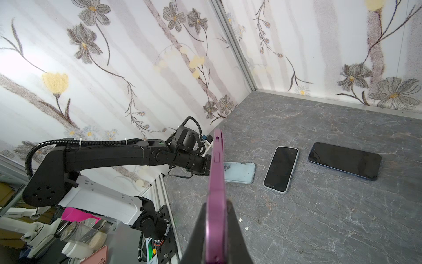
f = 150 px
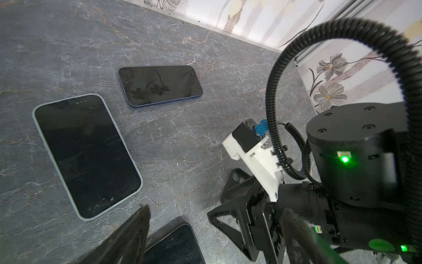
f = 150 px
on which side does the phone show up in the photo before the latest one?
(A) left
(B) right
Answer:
B
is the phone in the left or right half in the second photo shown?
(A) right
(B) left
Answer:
B
